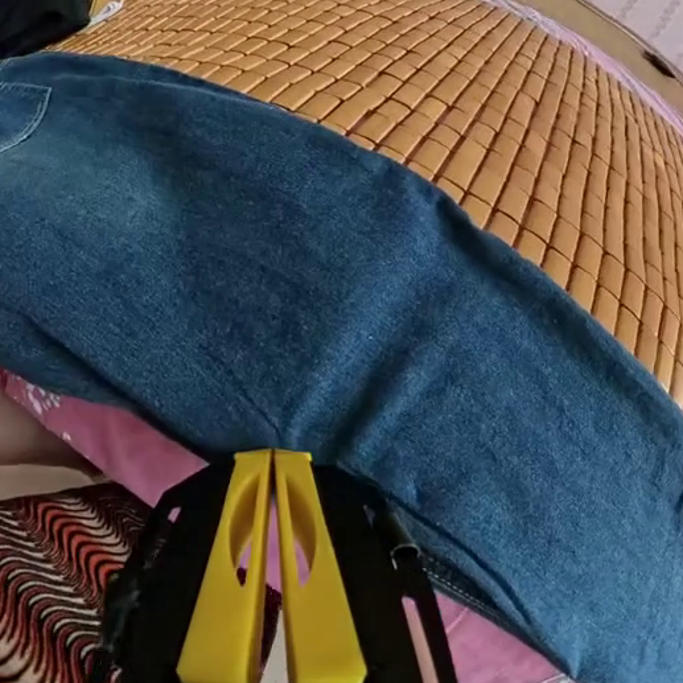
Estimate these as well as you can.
- point column 169, row 601/point column 52, row 194 closer to camera: Point column 169, row 601
- deeper object, point column 503, row 433 vs point column 185, row 633: Point column 503, row 433
- measured depth of point column 455, row 363: 217 millimeters
